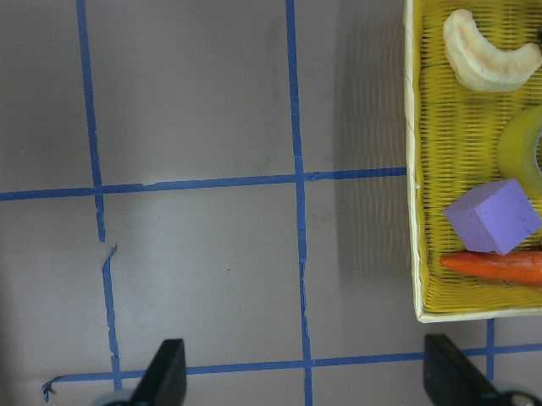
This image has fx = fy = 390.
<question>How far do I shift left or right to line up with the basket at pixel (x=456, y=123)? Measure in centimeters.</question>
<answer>Maybe 20.2 centimeters right.</answer>
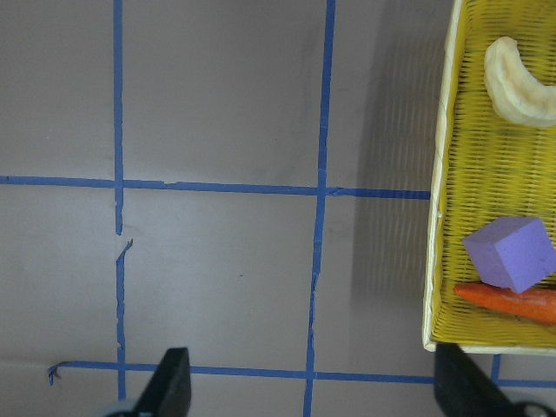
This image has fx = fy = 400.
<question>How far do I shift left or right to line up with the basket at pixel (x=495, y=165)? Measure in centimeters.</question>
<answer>Maybe 23.6 centimeters right.</answer>
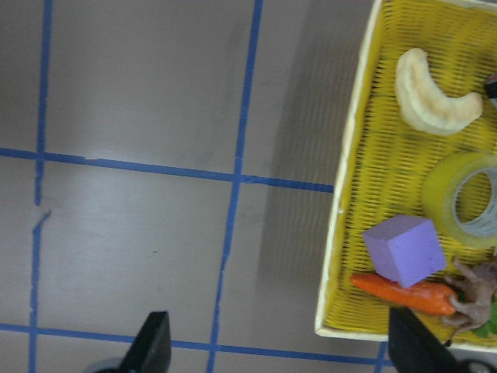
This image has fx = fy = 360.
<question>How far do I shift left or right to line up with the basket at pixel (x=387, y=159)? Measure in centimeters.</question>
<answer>Maybe 15.7 centimeters right.</answer>
